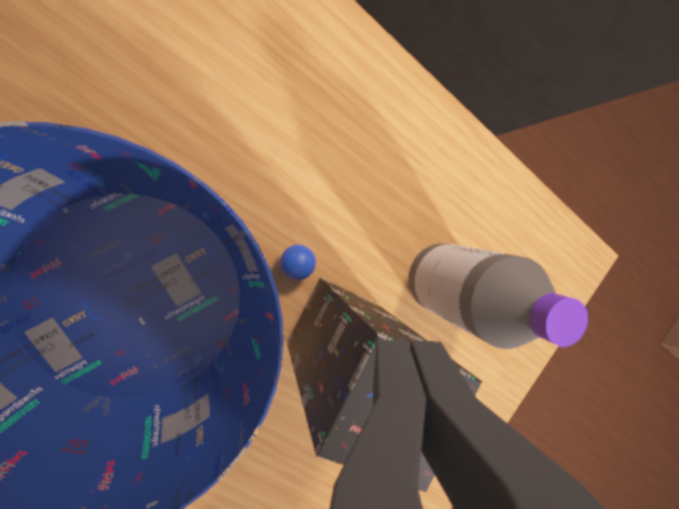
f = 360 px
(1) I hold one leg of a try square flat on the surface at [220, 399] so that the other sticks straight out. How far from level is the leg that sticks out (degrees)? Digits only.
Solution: 17
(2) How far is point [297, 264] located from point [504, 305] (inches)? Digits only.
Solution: 6.1
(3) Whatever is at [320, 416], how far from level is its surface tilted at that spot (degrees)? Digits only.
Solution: 90
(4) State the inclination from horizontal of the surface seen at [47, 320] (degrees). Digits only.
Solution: 0
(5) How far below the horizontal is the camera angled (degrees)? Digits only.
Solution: 75
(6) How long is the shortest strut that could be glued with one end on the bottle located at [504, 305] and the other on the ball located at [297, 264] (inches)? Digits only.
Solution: 3.8
